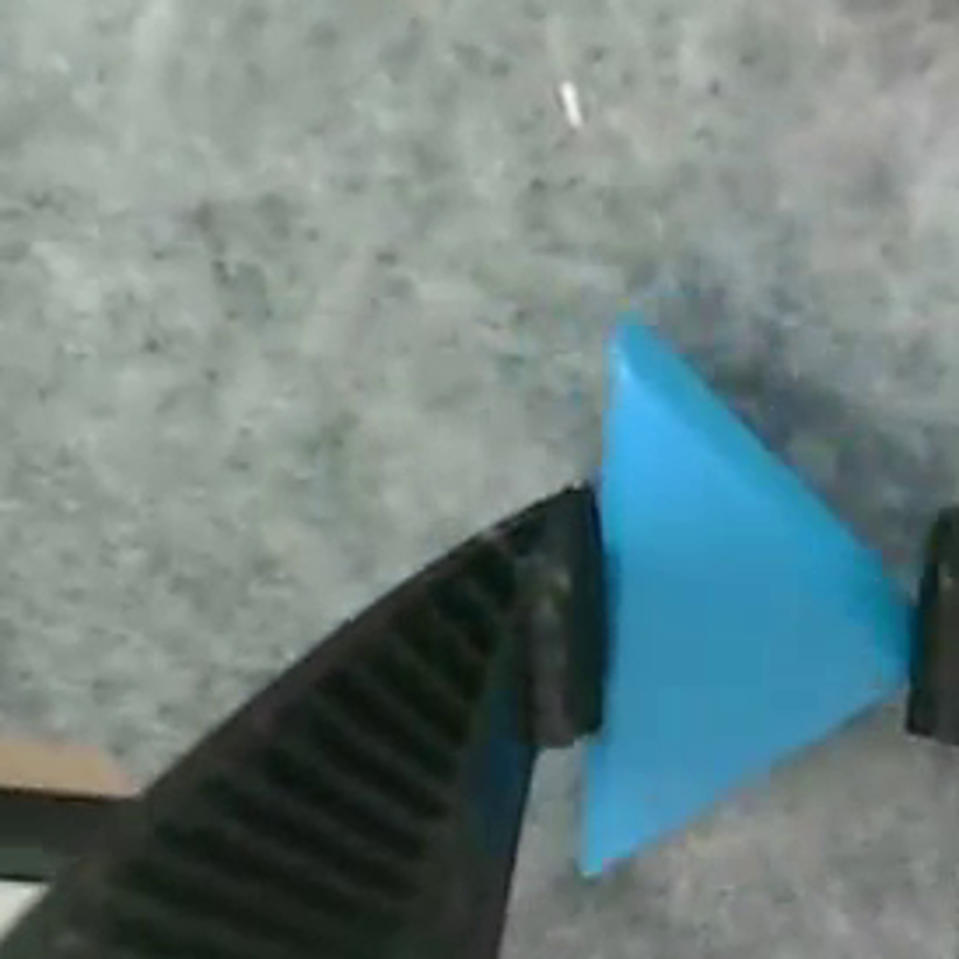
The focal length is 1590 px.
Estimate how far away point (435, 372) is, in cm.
11.8
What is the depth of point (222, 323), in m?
0.117
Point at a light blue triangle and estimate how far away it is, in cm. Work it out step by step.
Position in the image: (708, 617)
Edge pixels: (607, 598), (911, 614)
Span in the image = √((911 - 607)² + (614 - 598)²) = 304 px
Physical span ≈ 2.1 cm
Distance from the camera = focal length × physical span / span in the image = 1590 × 2.1 / 304 = 11.0 cm
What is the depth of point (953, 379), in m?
0.116
